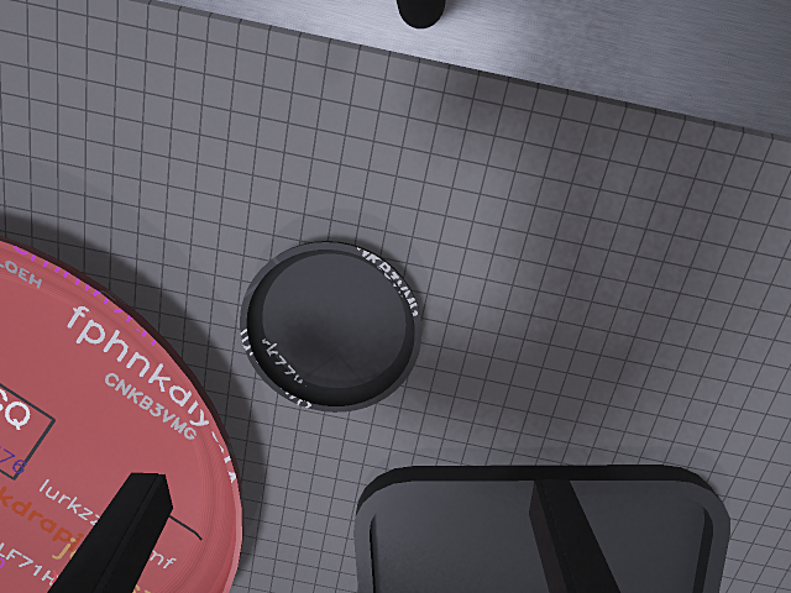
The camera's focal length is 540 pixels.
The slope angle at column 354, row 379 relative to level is 2°.
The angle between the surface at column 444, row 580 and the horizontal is 0°.
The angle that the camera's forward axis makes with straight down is 19°.
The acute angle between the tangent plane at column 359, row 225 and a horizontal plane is 0°.
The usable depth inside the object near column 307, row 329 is 0.8 centimetres.
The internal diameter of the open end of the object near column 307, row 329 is 6.3 centimetres.
